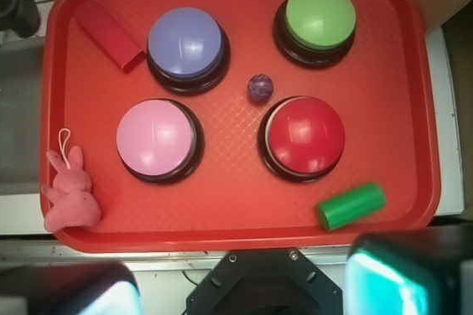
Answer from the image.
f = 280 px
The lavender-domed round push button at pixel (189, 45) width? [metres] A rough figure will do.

My estimate is 0.08 m.

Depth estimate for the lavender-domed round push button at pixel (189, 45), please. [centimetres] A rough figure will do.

The lavender-domed round push button at pixel (189, 45) sits about 26 cm away.

